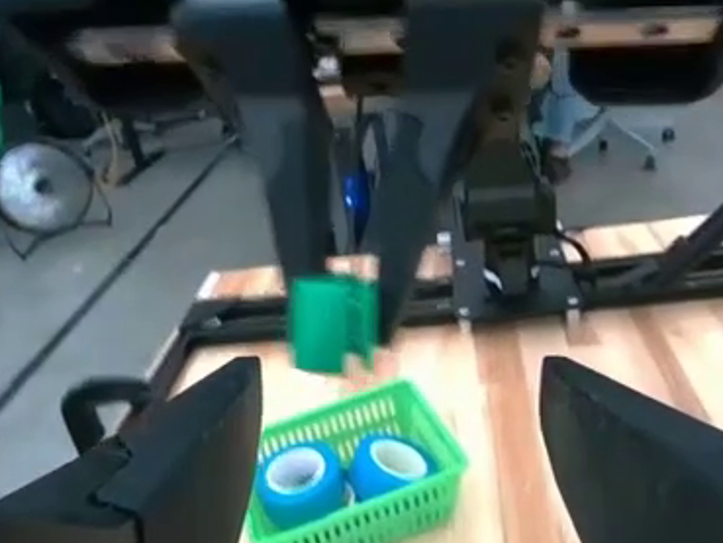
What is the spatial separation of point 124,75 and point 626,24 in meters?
0.143

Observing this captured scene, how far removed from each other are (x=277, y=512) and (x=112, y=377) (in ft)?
0.900

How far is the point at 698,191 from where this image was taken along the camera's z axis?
8.790ft

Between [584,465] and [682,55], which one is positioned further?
[682,55]

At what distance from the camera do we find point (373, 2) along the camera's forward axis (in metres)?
0.160

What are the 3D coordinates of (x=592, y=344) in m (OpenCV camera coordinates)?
(0.218, 0.068, 0.603)

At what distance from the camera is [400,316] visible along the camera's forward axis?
0.144 meters

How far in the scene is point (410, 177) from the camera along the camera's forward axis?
0.464ft

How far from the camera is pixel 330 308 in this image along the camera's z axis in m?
0.118

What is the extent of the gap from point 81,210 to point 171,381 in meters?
3.427

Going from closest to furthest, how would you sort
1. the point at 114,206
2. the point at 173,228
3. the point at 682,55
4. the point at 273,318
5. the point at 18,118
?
the point at 682,55 → the point at 273,318 → the point at 173,228 → the point at 114,206 → the point at 18,118

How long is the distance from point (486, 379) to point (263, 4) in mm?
493

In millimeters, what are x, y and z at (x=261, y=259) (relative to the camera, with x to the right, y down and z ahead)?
(-476, -56, 3014)

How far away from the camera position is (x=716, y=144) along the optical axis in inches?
121.03

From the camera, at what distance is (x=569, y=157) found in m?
3.278

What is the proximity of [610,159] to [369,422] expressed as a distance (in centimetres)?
298.2

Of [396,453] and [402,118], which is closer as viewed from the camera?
[402,118]

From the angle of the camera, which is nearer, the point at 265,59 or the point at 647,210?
the point at 265,59

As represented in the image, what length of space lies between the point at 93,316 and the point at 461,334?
251.8cm

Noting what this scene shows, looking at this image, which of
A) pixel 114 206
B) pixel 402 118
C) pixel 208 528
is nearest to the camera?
pixel 208 528

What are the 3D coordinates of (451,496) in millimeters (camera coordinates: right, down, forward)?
(62, 156, 441)

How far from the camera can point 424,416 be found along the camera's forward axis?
19.12 inches

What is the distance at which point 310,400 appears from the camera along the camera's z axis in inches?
23.83
